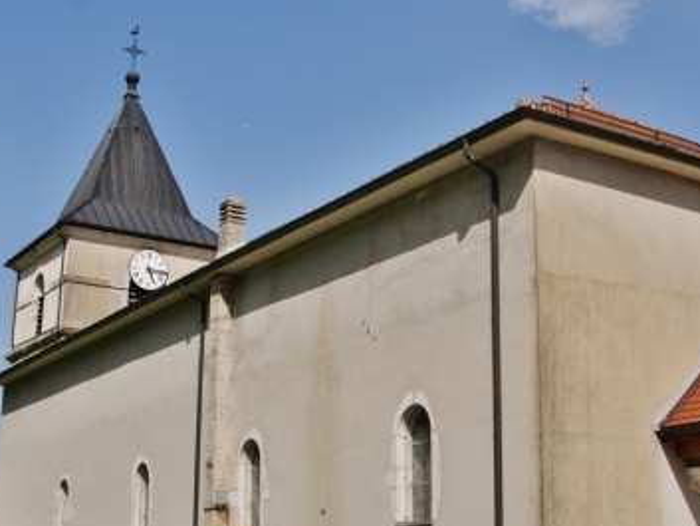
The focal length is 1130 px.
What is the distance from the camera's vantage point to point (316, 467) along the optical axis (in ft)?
54.6

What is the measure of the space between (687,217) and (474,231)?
9.29ft

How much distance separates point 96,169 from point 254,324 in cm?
1612

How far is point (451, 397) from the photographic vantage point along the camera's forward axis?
13.9m

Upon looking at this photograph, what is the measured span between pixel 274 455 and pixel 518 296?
6403mm

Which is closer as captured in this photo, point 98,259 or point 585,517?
point 585,517

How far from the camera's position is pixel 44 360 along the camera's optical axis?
28.2m

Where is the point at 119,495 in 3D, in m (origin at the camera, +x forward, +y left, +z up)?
(23.42, 4.71, -4.77)

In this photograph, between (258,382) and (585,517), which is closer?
(585,517)

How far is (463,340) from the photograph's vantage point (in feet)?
45.5

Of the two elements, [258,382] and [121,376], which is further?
[121,376]

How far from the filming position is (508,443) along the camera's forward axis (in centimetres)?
1270

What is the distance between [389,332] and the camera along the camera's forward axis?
50.2 feet

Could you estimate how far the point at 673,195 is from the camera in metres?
14.2

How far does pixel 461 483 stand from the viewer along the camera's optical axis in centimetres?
1345

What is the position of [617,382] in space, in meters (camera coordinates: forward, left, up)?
(12.95, -3.13, -1.39)

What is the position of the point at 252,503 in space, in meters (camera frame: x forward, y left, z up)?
(18.66, 1.60, -3.97)

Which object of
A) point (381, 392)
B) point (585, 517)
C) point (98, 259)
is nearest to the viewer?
point (585, 517)

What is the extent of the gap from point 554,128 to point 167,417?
448 inches

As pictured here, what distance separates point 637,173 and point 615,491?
13.2 feet

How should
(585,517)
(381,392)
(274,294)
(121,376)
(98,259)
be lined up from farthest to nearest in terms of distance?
(98,259)
(121,376)
(274,294)
(381,392)
(585,517)

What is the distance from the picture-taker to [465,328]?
13856mm

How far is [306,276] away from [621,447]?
6.45 metres
